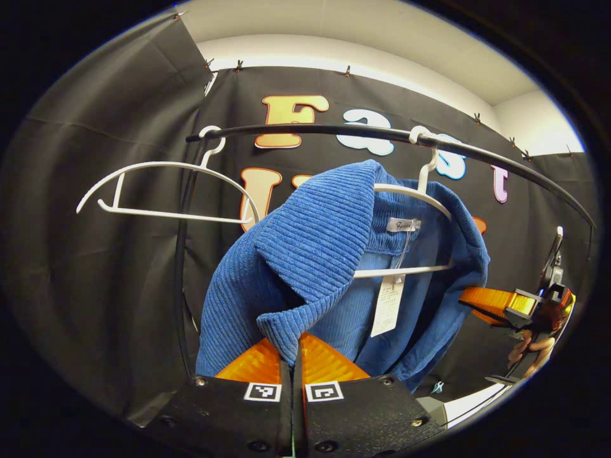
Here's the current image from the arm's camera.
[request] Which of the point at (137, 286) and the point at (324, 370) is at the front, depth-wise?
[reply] point at (324, 370)
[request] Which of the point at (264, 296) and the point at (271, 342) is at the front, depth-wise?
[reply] point at (271, 342)
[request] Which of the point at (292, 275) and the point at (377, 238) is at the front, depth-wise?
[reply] point at (292, 275)
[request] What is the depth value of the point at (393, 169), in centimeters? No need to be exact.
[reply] 69
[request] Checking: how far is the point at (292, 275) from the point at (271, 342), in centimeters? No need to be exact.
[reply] 5
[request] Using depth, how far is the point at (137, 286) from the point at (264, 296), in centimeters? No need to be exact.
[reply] 77
